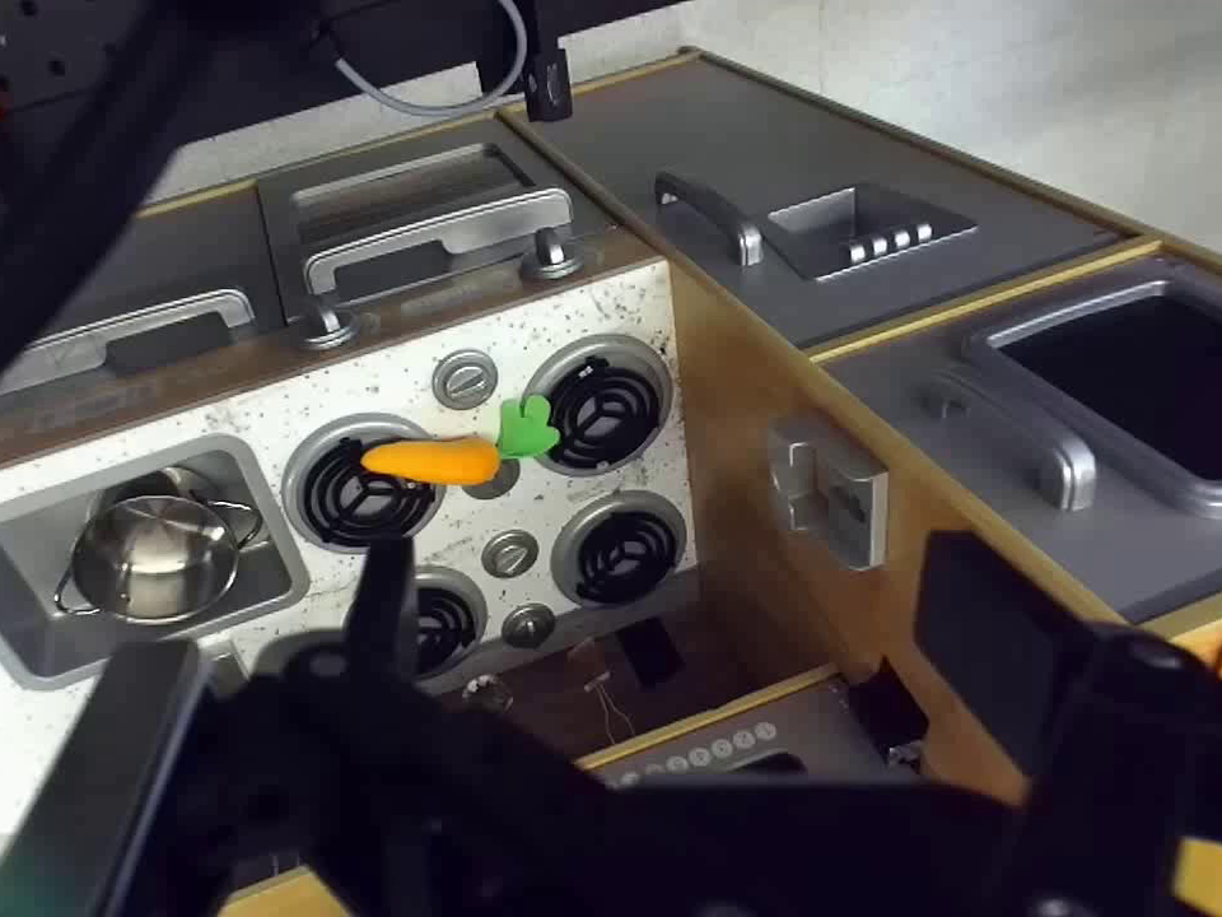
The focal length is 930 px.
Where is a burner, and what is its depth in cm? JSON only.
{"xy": [367, 507], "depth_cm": 77.3}
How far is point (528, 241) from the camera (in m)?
0.82
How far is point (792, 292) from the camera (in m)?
0.68
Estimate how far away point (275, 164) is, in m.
1.18
